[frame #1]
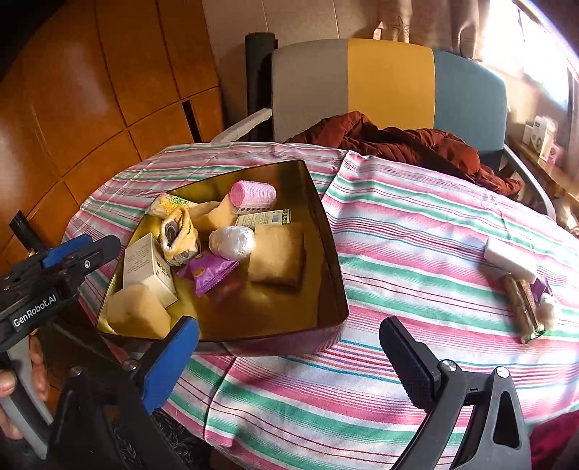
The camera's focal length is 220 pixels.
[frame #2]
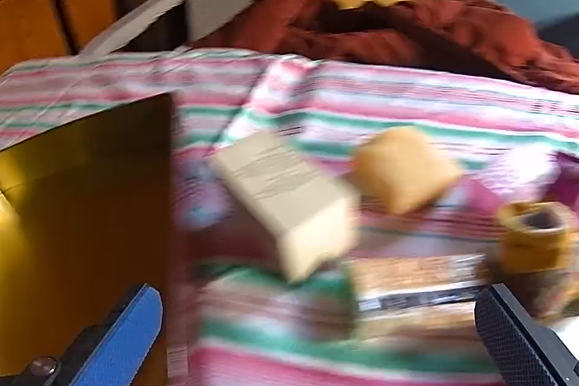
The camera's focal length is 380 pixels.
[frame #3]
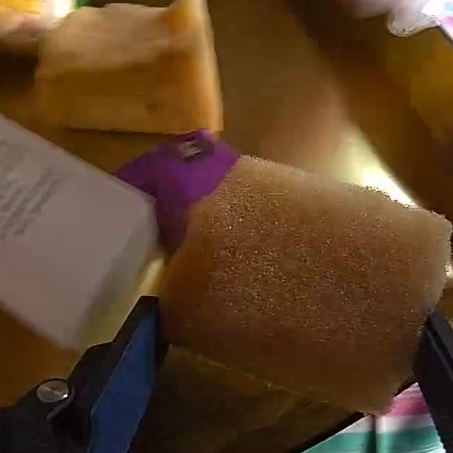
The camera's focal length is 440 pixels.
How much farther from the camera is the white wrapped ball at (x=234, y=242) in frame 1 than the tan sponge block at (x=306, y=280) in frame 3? 12.1 centimeters.
